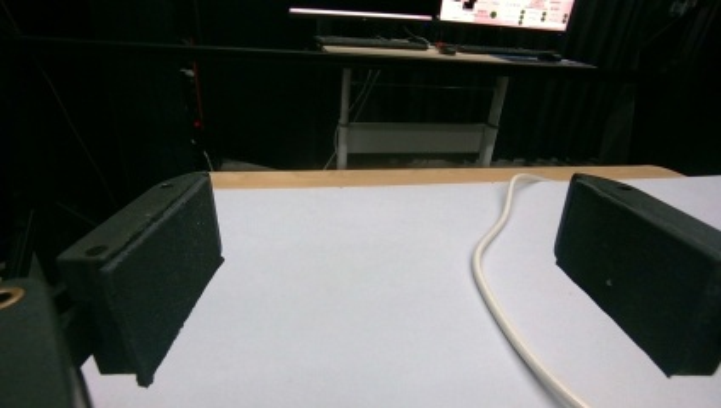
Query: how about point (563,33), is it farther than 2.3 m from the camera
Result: no
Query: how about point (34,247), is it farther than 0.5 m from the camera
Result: yes
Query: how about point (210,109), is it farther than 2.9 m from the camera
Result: no
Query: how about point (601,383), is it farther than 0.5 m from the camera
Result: no
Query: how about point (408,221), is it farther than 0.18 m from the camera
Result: yes
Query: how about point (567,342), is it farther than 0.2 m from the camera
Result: yes
